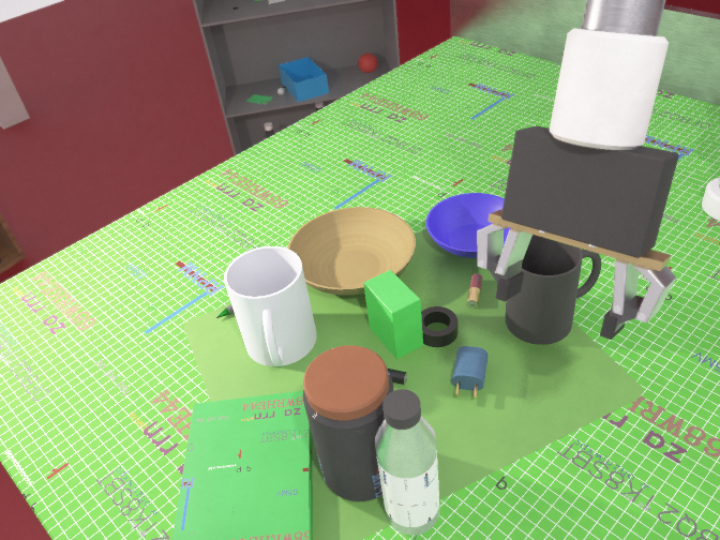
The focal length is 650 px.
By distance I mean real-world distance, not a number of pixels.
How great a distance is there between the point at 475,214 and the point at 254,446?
0.461m

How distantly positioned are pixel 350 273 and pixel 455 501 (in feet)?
1.158

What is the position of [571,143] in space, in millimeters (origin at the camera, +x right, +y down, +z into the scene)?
(127, -76, 392)

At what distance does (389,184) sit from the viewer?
104.2cm

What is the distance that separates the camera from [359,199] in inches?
40.14

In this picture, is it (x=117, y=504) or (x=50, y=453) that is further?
(x=50, y=453)

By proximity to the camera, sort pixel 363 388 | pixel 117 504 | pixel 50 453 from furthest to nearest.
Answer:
pixel 50 453
pixel 117 504
pixel 363 388

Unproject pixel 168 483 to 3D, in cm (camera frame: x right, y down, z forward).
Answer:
(-19.7, 22.0, 67.6)

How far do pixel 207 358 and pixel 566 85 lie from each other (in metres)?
0.561

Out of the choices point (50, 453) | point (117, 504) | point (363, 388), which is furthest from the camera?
point (50, 453)

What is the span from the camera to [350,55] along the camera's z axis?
246.2cm

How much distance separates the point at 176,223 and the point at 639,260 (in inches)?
30.60

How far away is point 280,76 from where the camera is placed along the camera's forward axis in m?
2.472

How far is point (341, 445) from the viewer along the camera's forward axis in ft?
1.870

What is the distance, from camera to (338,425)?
0.554 meters

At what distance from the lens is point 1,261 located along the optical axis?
231.1cm

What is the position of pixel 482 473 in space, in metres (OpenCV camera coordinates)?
(0.121, 0.201, 0.646)

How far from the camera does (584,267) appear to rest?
33.51 inches

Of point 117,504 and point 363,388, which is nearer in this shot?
point 363,388

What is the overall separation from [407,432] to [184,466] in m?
0.271

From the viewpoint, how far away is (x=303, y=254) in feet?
2.956

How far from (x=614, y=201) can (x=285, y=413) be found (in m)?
0.434
